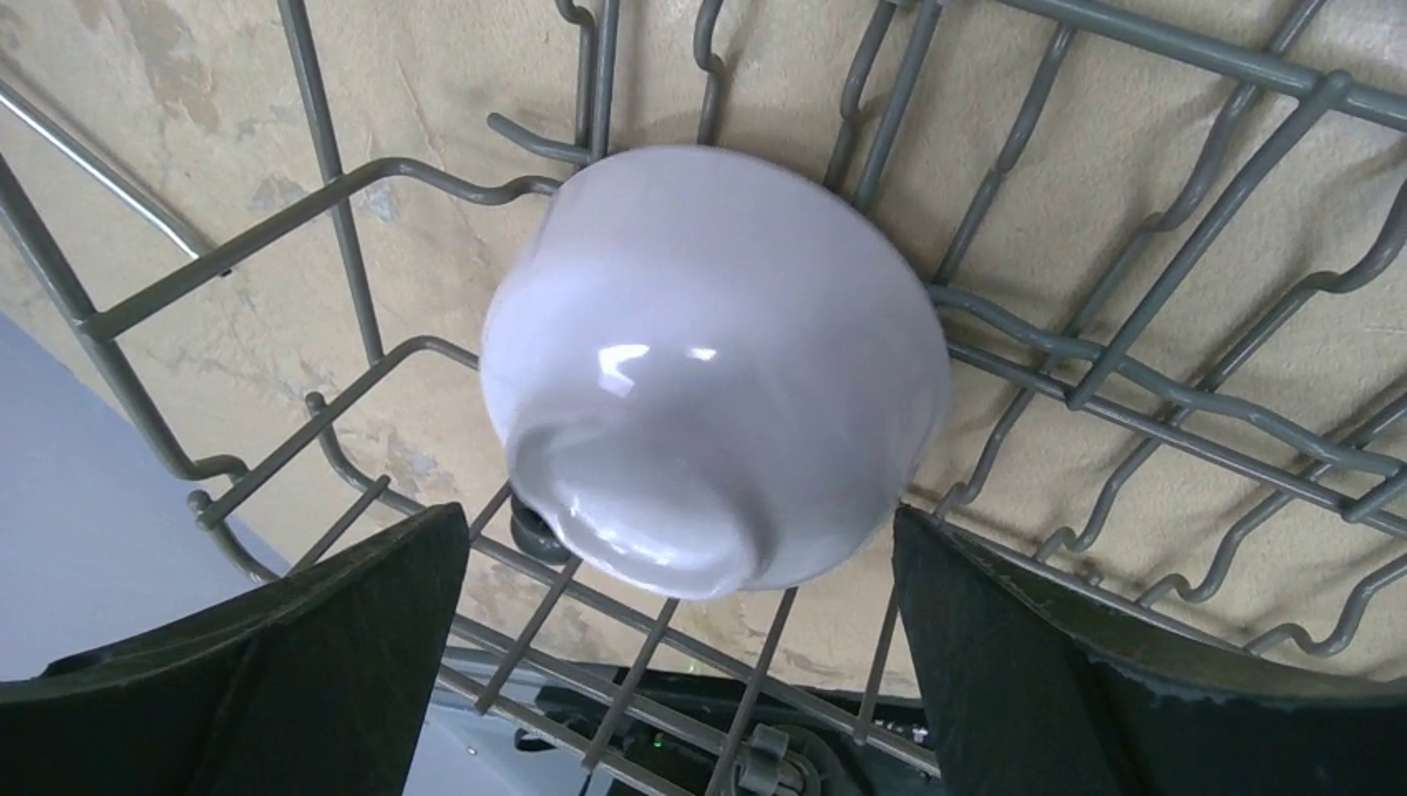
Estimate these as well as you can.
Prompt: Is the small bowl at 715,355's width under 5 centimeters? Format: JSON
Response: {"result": false}

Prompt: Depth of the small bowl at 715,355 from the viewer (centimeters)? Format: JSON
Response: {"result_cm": 12.1}

